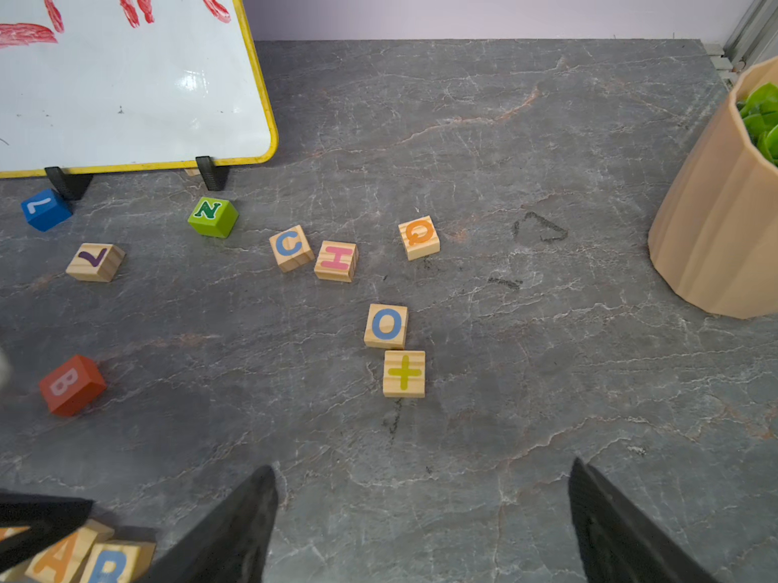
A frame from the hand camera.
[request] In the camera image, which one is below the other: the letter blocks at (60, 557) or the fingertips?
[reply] the letter blocks at (60, 557)
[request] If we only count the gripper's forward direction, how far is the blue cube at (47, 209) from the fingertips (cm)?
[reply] 25.9 centimetres
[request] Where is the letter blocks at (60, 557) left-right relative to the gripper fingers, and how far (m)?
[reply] left: 0.215 metres
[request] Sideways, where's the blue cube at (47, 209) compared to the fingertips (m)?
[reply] left: 0.361 metres
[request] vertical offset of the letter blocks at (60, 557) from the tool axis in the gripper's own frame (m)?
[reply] down: 0.133 metres
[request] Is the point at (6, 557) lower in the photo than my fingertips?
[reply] yes
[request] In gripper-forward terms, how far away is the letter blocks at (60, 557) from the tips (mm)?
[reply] 51 millimetres
